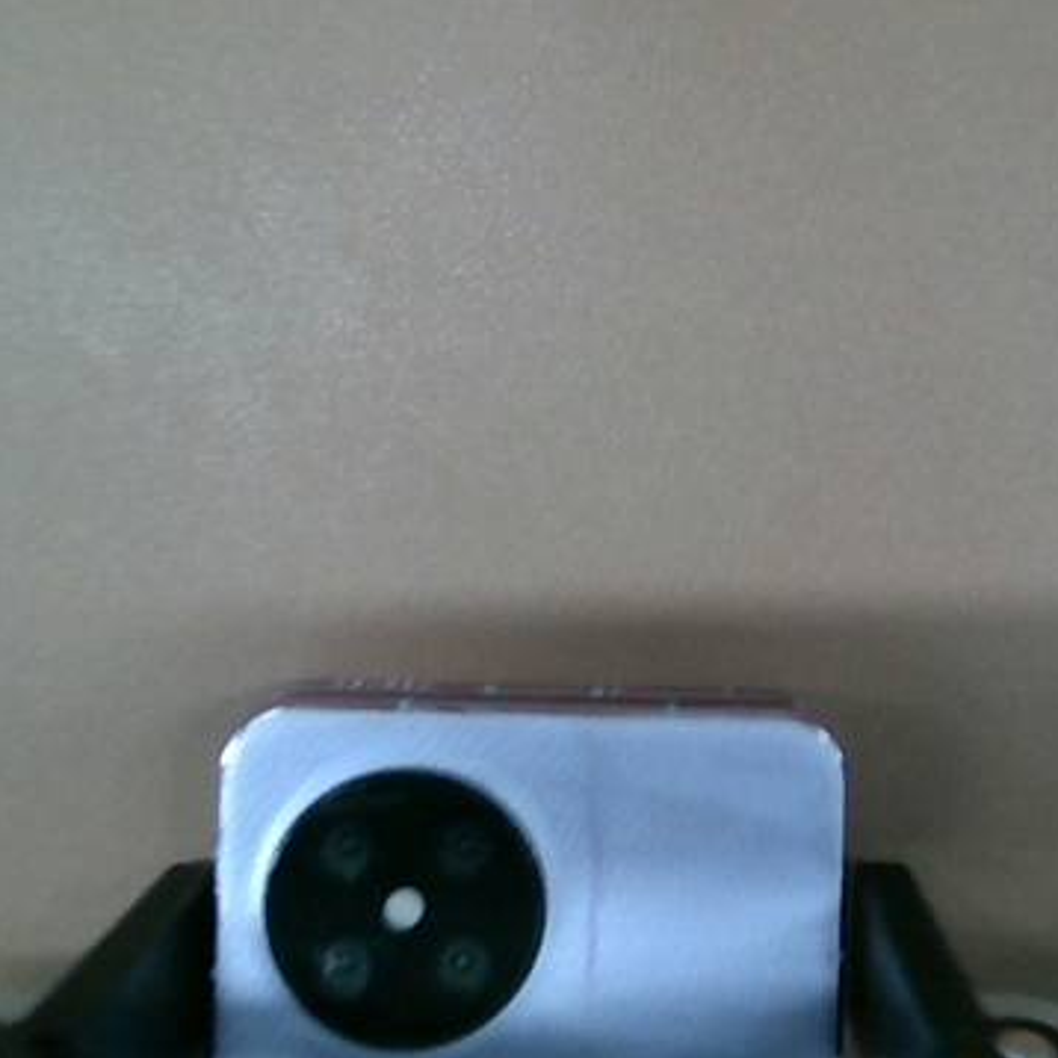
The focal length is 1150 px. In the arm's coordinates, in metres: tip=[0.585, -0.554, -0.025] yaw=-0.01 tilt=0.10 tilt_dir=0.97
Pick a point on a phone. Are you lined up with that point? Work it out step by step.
Phone: pixel (636, 920)
Where the gripper would land: (540, 895)
Error right in the picture ≈ 0.012 m
Error up in the picture ≈ 0.009 m (measured parallel to the ground, though from here the point appears below the landing spot)
Picture right, in the arm's axes = (cos(yaw), sin(yaw)) = (cos(-0.01), sin(-0.01)) = (1.000, -0.010)
Picture up, in the arm's axes = (-sin(yaw), cos(yaw)) = (0.010, 1.000)
Move = error right × picture right + error up × picture up = 0.012 × (1.000, -0.010) + 0.009 × (0.010, 1.000) = (0.012, 0.009) m
Goal = tip + move = (0.585, -0.554) + (0.012, 0.009) = (0.597, -0.545) m
Length of the move = √(0.012² + 0.009²) = 0.015 m
Lined up (within 0.02 m)? 0.015 < 0.02, so yes
